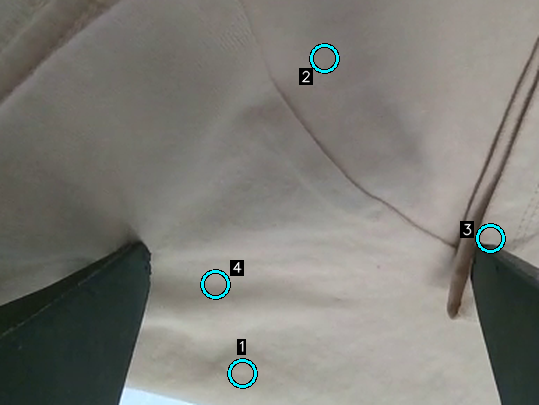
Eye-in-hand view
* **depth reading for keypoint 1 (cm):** 18.6
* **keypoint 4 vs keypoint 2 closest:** keypoint 2
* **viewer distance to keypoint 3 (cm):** 17.7
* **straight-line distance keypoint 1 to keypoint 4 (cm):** 4.2
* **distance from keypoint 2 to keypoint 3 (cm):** 8.7
